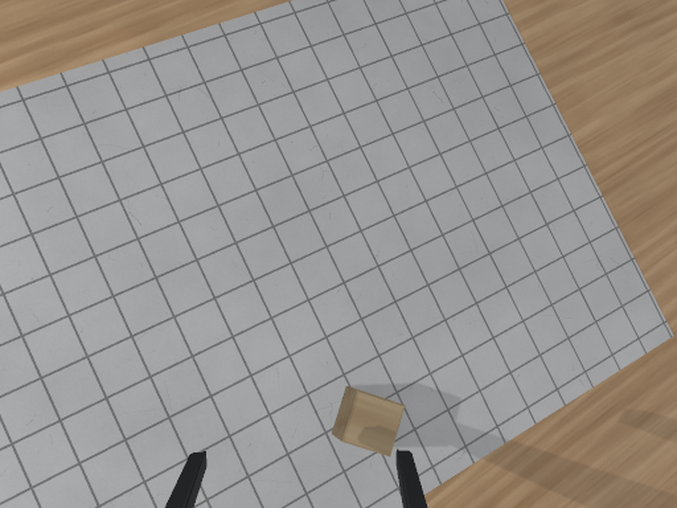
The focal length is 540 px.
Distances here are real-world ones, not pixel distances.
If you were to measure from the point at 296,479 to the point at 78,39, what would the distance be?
0.208m

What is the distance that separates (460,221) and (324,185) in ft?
0.223

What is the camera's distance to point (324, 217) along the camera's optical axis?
245mm

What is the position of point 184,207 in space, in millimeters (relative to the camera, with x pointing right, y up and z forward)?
(-66, 20, 232)

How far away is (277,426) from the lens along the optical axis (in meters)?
0.226

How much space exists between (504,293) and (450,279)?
2.8cm

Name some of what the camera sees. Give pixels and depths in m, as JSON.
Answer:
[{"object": "block", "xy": [368, 421], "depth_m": 0.214}]

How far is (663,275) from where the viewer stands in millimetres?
283

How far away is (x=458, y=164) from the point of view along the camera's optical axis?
0.265 metres

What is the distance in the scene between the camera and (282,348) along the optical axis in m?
0.232

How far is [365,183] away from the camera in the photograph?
0.252m

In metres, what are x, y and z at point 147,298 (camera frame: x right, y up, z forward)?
(-0.078, -0.018, 0.223)

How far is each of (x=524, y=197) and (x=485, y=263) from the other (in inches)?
1.60

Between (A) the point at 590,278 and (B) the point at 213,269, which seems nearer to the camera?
(B) the point at 213,269

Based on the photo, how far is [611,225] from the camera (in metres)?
0.280

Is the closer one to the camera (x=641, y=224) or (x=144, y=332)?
(x=144, y=332)

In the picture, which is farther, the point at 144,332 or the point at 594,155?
the point at 594,155

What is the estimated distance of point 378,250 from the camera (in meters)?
0.249
